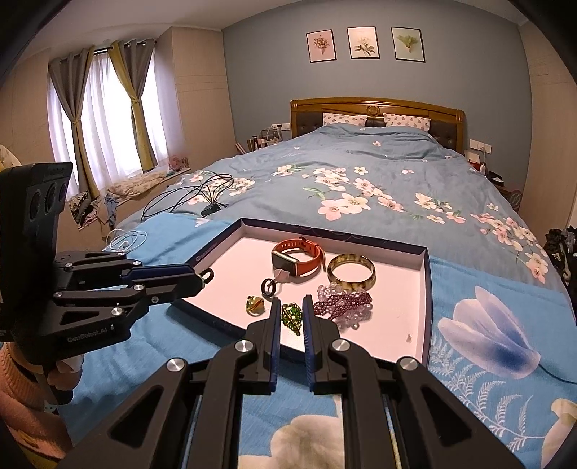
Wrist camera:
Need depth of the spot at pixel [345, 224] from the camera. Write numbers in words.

twenty inches

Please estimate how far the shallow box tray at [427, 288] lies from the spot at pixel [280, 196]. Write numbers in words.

nineteen inches

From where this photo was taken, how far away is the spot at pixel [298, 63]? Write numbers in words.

seventy inches

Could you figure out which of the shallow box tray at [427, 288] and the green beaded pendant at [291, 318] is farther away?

the shallow box tray

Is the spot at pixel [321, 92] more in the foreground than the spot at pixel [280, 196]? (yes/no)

no

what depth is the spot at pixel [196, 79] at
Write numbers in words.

seventy-four inches

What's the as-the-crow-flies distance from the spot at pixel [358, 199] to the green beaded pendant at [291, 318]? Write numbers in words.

twenty-one inches

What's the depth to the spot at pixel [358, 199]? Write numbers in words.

twenty-three inches

